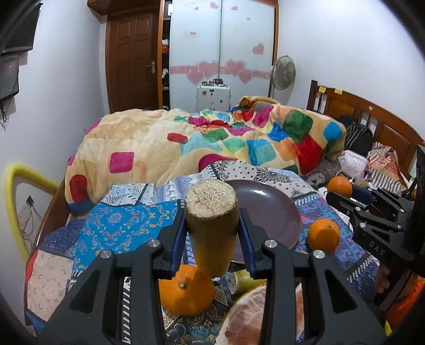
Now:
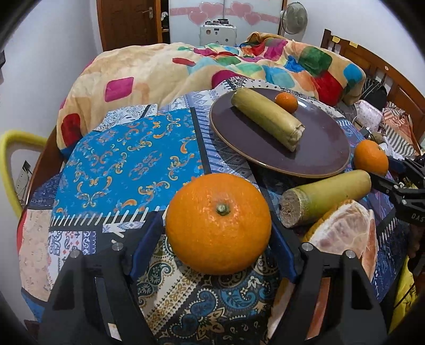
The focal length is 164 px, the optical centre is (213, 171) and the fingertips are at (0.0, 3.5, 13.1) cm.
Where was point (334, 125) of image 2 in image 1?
[291, 211]
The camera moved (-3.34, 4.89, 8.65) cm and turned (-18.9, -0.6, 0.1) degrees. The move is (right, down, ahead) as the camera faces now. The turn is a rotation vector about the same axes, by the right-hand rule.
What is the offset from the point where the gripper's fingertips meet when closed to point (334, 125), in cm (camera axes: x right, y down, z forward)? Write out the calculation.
Match in image 1: (291, 211)
Lens distortion: too large to triangulate
Estimated depth ≈ 18.9 cm
Right of the camera ≈ 18.3 cm
Down from the camera ≈ -6.8 cm
Offset = (right, down, depth) − fingertips = (18.3, -6.8, 18.9) − (0.0, 3.5, 13.1) = (18.3, -10.3, 5.8) cm
Would closing now pinch that exact spot? no
